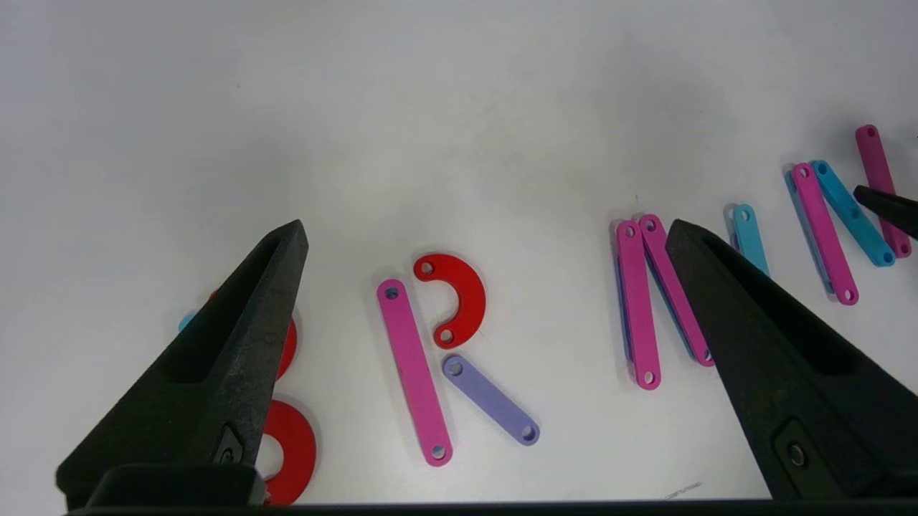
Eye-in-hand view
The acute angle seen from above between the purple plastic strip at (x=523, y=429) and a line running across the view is 41°.
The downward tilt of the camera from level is 76°.
